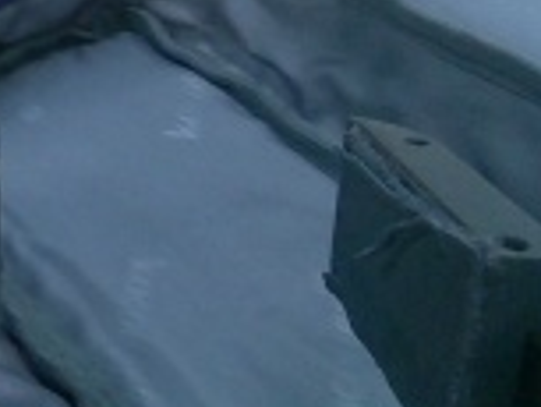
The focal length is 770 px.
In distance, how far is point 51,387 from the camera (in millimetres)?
170

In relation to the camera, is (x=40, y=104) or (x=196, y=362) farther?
(x=40, y=104)

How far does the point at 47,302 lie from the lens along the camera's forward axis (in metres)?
0.183

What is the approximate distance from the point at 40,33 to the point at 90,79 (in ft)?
0.071

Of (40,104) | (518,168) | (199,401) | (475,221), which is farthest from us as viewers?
(40,104)

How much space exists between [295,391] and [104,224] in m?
0.063

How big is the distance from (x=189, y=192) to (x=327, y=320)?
49mm

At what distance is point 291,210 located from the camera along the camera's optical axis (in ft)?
0.678

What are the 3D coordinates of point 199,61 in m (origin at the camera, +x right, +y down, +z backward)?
(-0.022, -0.043, -0.234)

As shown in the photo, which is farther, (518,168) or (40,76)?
(40,76)

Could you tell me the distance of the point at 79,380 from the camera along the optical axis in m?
0.170

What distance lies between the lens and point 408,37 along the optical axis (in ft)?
0.678

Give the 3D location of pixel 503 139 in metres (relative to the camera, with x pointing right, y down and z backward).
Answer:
(0.053, -0.016, -0.196)

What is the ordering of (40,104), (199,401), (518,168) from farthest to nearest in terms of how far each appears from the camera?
(40,104) → (518,168) → (199,401)

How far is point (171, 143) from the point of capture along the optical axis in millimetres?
217

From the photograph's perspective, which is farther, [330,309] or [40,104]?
[40,104]

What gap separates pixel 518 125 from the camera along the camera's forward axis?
0.193 metres

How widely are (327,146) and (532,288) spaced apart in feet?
0.472

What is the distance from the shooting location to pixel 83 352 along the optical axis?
0.175 meters

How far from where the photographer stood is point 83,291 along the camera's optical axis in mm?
186

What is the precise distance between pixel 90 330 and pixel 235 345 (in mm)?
34

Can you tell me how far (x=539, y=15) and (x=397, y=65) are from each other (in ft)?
0.130

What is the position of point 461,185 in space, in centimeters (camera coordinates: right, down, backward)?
(1.9, -0.2, -8.7)
